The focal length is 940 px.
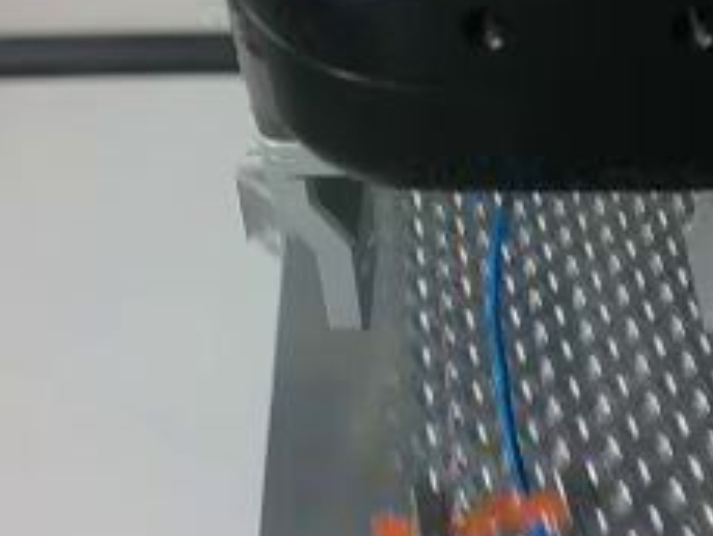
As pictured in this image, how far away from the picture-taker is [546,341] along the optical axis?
39.8 centimetres

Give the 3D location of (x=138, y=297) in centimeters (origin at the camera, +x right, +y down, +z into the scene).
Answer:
(-10.4, 1.4, 47.3)

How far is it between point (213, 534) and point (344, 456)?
5.8cm

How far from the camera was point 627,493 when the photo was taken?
1.131ft

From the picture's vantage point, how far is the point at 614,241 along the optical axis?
43.9 centimetres

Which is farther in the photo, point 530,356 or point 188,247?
point 188,247

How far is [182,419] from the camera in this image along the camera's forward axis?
0.415 metres

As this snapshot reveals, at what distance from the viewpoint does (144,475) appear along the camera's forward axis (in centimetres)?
39.6

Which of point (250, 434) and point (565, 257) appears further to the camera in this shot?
point (565, 257)

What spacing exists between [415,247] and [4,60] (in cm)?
34.0

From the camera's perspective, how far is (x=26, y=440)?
1.358 ft

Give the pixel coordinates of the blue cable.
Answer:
(502, 359)

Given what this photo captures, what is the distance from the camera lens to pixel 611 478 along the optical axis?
1.144ft

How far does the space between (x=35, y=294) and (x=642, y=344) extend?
0.289 meters

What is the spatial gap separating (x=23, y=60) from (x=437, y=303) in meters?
0.363

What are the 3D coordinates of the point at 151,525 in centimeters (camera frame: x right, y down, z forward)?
(-7.8, 9.9, 37.8)

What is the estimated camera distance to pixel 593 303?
1.351ft

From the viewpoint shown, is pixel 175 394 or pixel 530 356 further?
pixel 175 394
